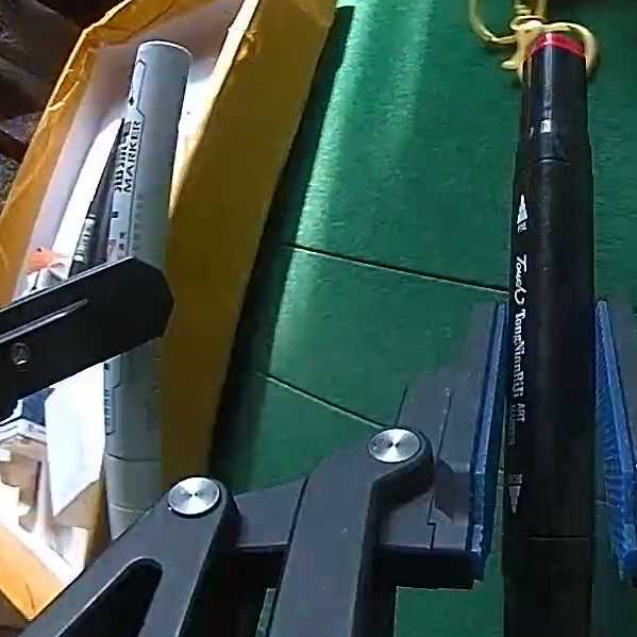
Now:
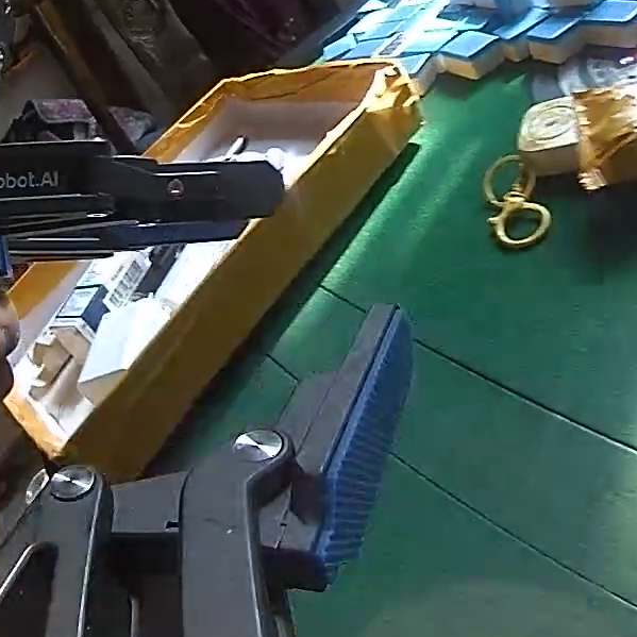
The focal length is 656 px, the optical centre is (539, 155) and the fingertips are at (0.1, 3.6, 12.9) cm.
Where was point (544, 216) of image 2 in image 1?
[584, 35]
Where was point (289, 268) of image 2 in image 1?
[250, 231]
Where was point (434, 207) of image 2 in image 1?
[408, 78]
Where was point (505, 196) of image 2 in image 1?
[511, 26]
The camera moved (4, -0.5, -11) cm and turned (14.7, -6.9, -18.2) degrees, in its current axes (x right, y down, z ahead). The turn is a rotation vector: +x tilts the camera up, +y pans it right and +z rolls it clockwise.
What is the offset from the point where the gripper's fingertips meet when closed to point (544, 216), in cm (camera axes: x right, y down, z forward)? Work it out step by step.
Match in image 1: (584, 35)
Lens distortion: small
With the camera's turn undone = (584, 35) rotated by (-14.7, 6.9, 18.2) degrees = (672, 234)
Parallax in x = 672 - 544 = 128 px
Pixels from centre = 672 - 539 = 133 px
Depth = (focal length * move right - pixels from centre * move ahead) / parallax = (656 * 4 - 133 * (-11)) / 128 = (2624 - (-1463)) / 128 = 4087 / 128 = 31.9 cm
Right of the camera = (x - centre x) * depth / focal length = (544 - 539) * 31.9 / 656 = 0.2 cm
Down from the camera = (y - centre y) * depth / focal length = (216 - 155) * 31.9 / 656 = 3.0 cm
Offset = (right, down, depth) - fingertips = (0.2, 3.0, 31.9) - (0.1, 3.6, 12.9) = (0.1, -0.6, 19.0) cm
Between the fingers? no
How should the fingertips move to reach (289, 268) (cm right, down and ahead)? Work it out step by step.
Match in image 1: (250, 231)
Lens distortion: too large to triangulate
Depth by eye ≈ 32.9 cm
Right of the camera ≈ -13.3 cm
Down from the camera ≈ 6.1 cm
Offset = (right, down, depth) - fingertips = (-13.3, 6.1, 32.9) - (0.1, 3.6, 12.9) = (-13.4, 2.5, 20.0) cm
Between the fingers? no
